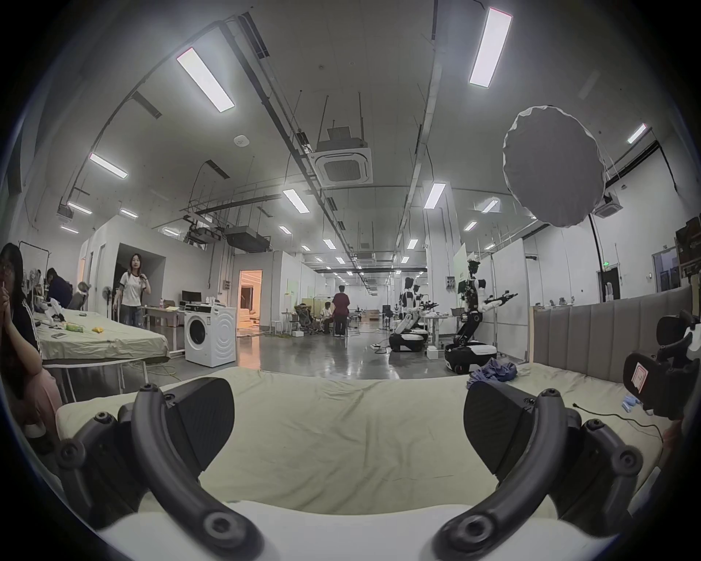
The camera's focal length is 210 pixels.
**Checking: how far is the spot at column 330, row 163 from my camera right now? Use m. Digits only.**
3.23

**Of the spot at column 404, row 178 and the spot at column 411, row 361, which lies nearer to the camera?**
spot at column 411, row 361

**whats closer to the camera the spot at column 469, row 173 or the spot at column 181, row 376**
spot at column 181, row 376

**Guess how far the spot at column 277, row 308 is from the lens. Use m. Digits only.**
7.46

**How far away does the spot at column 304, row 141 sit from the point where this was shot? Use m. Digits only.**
4.83

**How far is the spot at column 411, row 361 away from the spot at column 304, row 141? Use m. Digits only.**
5.96

